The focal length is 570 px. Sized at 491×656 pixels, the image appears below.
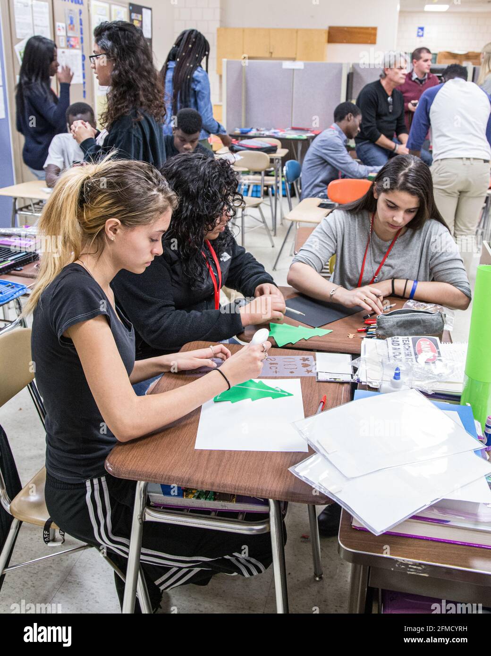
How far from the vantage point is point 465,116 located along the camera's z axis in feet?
11.9

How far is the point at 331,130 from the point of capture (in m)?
4.33

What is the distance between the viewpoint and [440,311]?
168cm

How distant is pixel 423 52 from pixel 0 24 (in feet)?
12.9

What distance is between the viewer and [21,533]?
6.07 ft

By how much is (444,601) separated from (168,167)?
4.35 feet

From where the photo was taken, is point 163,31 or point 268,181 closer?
point 268,181

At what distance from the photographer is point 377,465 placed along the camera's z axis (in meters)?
0.90

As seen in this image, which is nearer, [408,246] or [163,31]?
[408,246]

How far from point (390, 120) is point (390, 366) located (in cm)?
401

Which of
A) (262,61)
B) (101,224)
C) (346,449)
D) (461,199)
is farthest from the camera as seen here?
(262,61)

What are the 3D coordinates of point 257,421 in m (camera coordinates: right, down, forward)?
(0.02, 0.19, 1.15)

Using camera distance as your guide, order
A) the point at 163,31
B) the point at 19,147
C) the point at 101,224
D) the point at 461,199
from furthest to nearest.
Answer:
the point at 163,31, the point at 19,147, the point at 461,199, the point at 101,224

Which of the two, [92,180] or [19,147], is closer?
[92,180]

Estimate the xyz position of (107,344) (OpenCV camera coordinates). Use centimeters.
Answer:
(-26, 3, 106)

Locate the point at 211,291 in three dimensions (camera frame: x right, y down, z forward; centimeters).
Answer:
(-11, -11, 178)

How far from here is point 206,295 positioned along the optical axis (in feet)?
5.80

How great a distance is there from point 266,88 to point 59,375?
668cm

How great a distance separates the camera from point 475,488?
0.86 meters

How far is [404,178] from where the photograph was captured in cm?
180

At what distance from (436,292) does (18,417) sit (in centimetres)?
184

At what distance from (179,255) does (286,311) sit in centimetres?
37

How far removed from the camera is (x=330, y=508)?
188 centimetres
